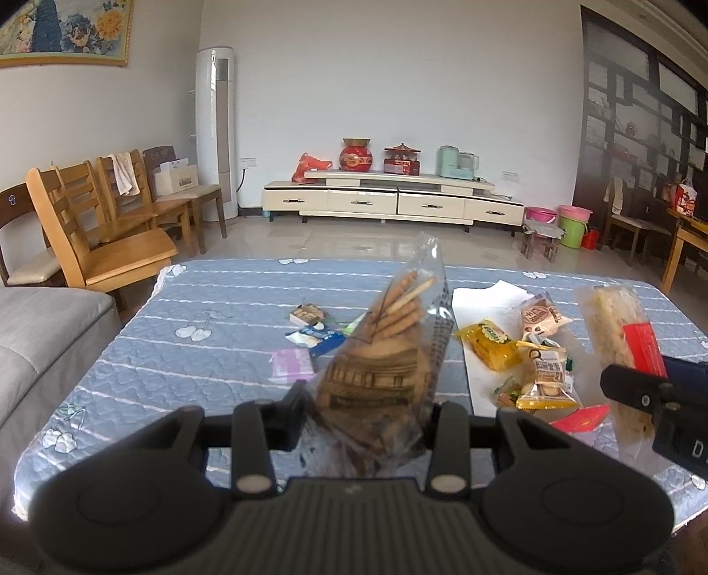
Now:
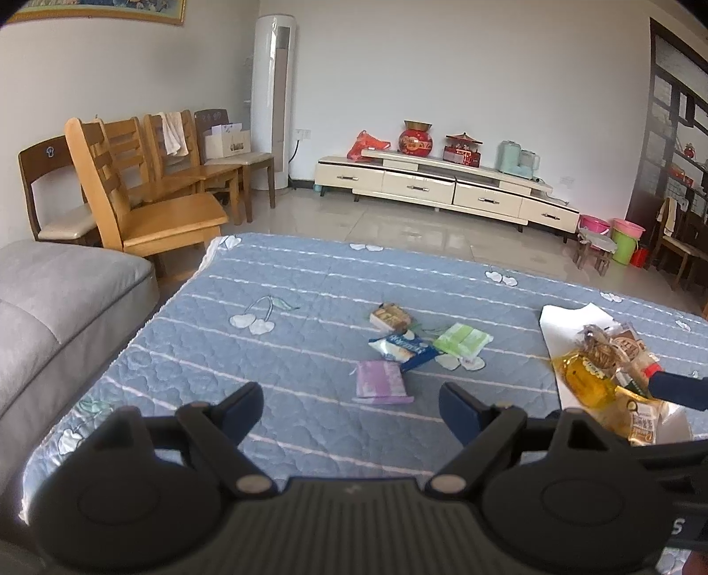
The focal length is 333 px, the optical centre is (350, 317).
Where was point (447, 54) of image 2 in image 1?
[379, 68]
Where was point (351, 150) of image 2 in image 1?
[295, 173]
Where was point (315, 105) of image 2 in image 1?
[258, 133]
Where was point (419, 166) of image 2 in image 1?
[361, 181]
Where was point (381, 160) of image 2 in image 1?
[324, 180]
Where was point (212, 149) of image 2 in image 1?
[162, 186]
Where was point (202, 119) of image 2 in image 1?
[150, 157]
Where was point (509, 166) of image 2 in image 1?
[449, 169]
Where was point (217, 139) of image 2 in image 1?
[166, 176]
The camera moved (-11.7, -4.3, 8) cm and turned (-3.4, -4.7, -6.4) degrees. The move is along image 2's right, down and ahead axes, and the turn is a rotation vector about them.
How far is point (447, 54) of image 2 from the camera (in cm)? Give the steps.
Match in image 1: (379, 68)
Lens distortion: too large to triangulate
Estimated depth ≈ 181.0 cm
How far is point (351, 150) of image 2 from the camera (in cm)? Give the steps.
Match in image 1: (295, 173)
Lens distortion: too large to triangulate
Estimated depth ≈ 245.5 cm
